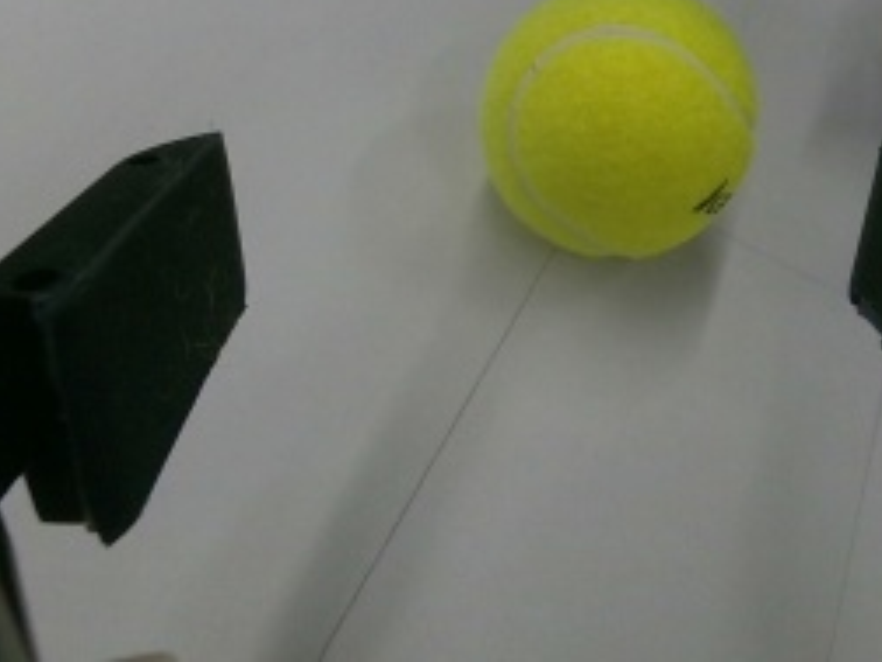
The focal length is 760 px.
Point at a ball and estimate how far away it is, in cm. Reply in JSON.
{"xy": [624, 117], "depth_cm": 15.5}
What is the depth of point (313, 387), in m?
0.170
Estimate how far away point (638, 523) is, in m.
0.166
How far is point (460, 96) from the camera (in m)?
0.228
